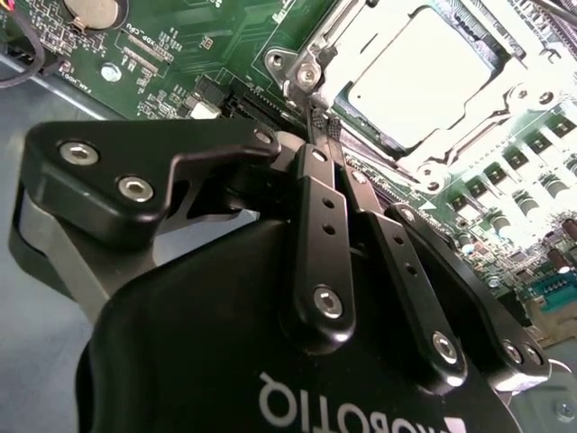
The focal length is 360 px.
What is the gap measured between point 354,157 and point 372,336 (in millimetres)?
104

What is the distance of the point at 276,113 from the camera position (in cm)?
15.4

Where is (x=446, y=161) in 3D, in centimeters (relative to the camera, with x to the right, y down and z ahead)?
(7.1, -2.4, 15.9)

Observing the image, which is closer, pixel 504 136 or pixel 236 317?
pixel 236 317

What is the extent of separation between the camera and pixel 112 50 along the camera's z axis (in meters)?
0.143

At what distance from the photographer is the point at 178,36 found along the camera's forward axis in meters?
0.138

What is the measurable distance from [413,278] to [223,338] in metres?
0.052

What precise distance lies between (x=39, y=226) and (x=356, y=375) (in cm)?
7.3

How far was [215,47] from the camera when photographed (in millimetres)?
140

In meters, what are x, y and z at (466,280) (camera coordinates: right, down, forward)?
(0.054, 0.020, 0.107)

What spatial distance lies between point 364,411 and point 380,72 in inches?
4.55

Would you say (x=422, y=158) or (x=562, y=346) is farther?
(x=562, y=346)

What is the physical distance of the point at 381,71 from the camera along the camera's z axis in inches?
5.28

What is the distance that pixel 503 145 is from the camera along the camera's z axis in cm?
15.7

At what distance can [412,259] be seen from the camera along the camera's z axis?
99 millimetres

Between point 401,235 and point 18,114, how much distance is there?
0.143 meters

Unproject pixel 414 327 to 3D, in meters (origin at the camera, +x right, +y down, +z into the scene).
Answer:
(0.028, 0.024, 0.077)

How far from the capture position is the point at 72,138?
0.251 feet

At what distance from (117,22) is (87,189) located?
9.6 cm

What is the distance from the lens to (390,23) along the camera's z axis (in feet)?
0.407

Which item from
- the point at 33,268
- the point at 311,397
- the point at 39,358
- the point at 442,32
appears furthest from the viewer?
the point at 39,358

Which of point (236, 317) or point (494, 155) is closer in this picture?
point (236, 317)

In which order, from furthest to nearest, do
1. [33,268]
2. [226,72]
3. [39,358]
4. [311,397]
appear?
[39,358] > [226,72] > [33,268] > [311,397]
